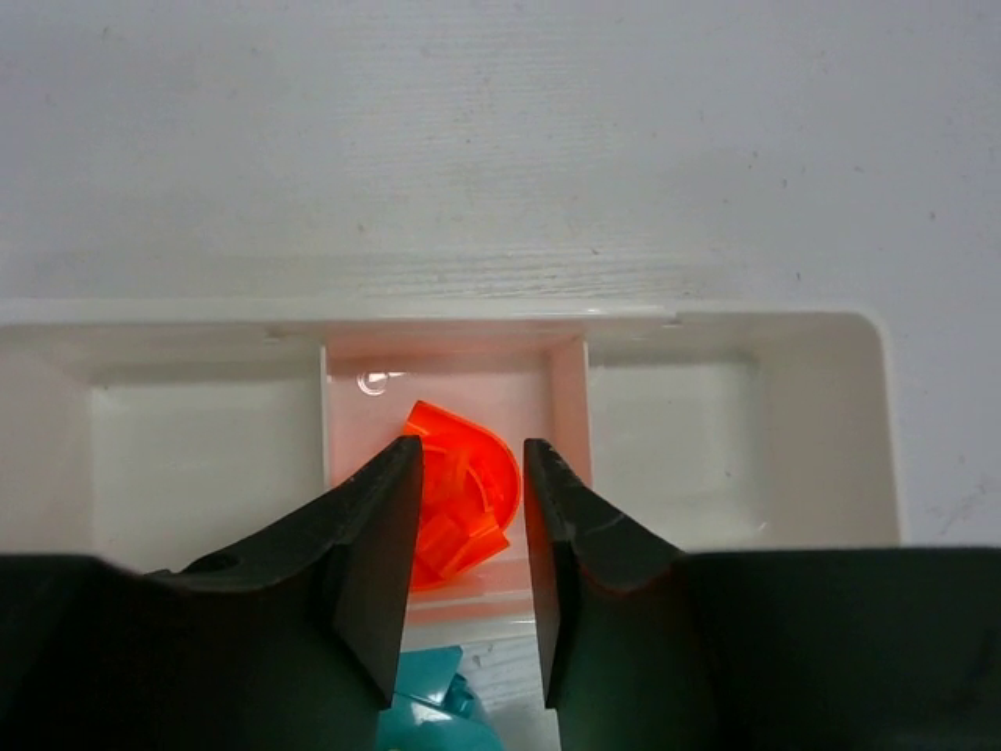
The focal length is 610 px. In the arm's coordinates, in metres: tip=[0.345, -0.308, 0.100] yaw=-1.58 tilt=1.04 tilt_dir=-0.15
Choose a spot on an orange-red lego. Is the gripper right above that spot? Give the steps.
Orange-red lego: pixel (470, 509)
Spot straight below the gripper: (449, 455)
Offset right in the picture ≈ 0.007 m
Offset up in the picture ≈ -0.018 m
Picture right, in the arm's axes = (cos(yaw), sin(yaw)) = (cos(-1.58), sin(-1.58)) = (-0.009, -1.000)
Picture up, in the arm's axes = (-sin(yaw), cos(yaw)) = (1.000, -0.009)
Move = offset right × picture right + offset up × picture up = 0.007 × (-0.009, -1.000) + (-0.018) × (1.000, -0.009) = (-0.018, -0.007) m
Goal = tip + move = (0.345, -0.308) + (-0.018, -0.007) = (0.327, -0.315) m
Length of the move = √((-0.018)² + (-0.007)²) = 0.019 m
Lined up (within 0.02 m)? 0.019 < 0.02, so yes
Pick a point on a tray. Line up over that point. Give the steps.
Tray: pixel (751, 326)
Spot straight below the gripper: (449, 455)
Offset right in the picture ≈ 0.107 m
Offset up in the picture ≈ 0.045 m
Picture right, in the arm's axes = (cos(yaw), sin(yaw)) = (cos(-1.58), sin(-1.58)) = (-0.009, -1.000)
Picture up, in the arm's axes = (-sin(yaw), cos(yaw)) = (1.000, -0.009)
Move = offset right × picture right + offset up × picture up = 0.107 × (-0.009, -1.000) + 0.045 × (1.000, -0.009) = (0.044, -0.107) m
Goal = tip + move = (0.345, -0.308) + (0.044, -0.107) = (0.389, -0.415) m
Length of the move = √(0.044² + (-0.107)²) = 0.116 m
Lined up to begin with (within 0.02 m)? 0.116 ≥ 0.02, so no
